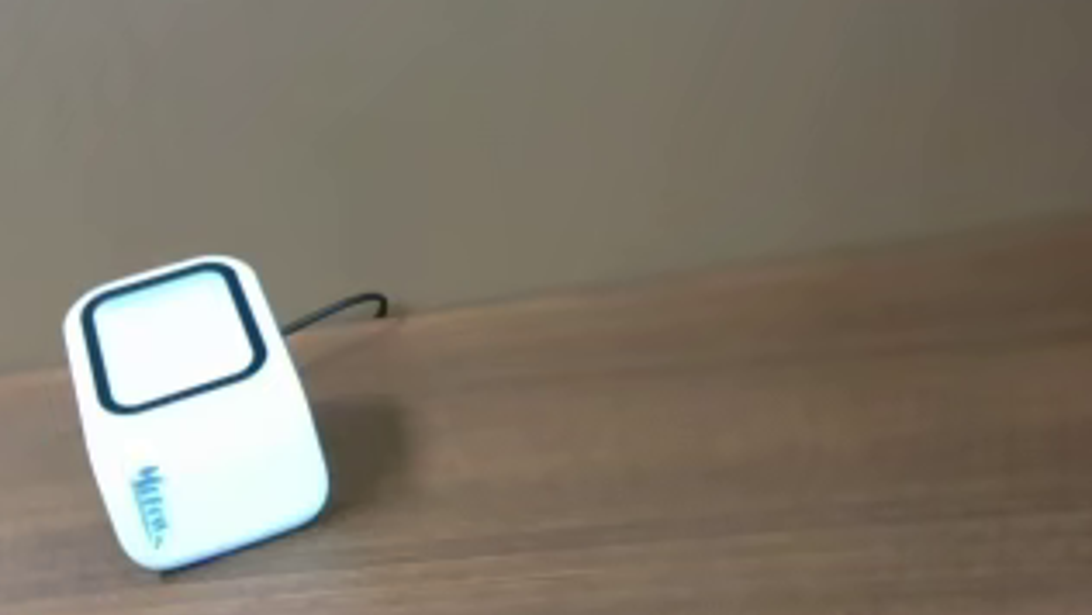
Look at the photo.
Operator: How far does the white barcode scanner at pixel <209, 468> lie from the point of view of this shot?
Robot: 0.449 metres.
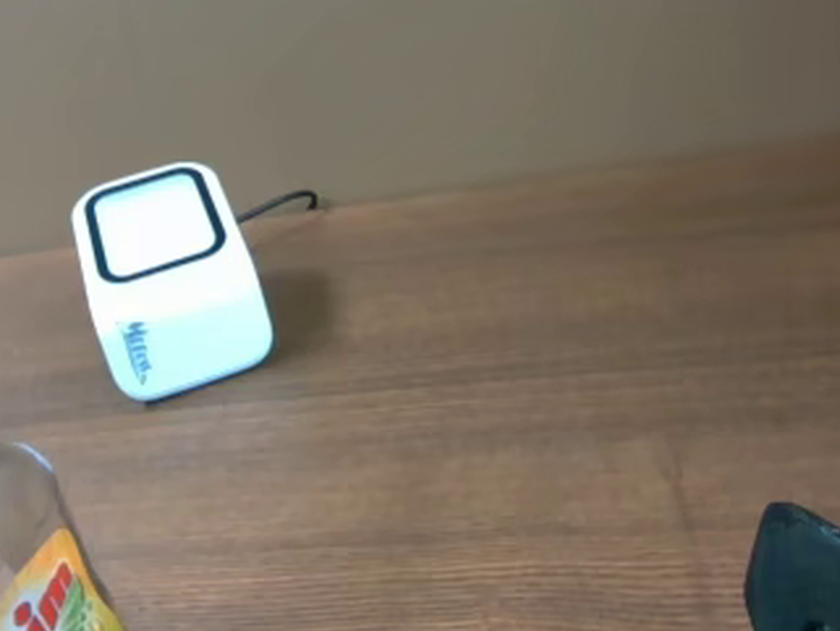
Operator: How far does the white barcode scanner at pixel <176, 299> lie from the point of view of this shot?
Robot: 0.447 metres.
